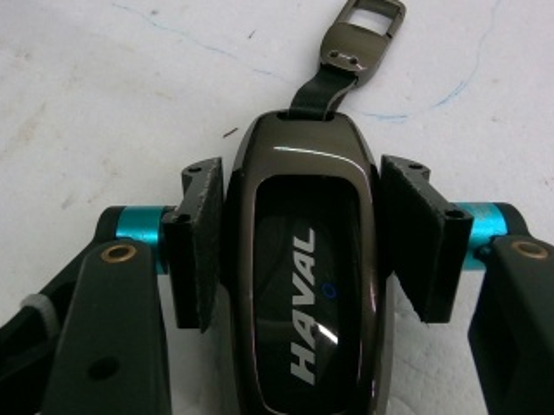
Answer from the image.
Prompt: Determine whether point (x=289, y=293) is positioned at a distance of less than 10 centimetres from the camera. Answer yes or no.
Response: Yes

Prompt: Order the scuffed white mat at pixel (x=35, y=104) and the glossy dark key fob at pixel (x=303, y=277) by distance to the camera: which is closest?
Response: Should be the glossy dark key fob.

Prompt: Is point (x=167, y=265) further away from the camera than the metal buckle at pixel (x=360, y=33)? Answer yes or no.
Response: No

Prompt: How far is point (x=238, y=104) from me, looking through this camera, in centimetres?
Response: About 12.2 centimetres.

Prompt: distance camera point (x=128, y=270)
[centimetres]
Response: The camera is 6.2 centimetres from point (x=128, y=270).

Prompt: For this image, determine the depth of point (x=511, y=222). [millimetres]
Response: 76 millimetres or so.

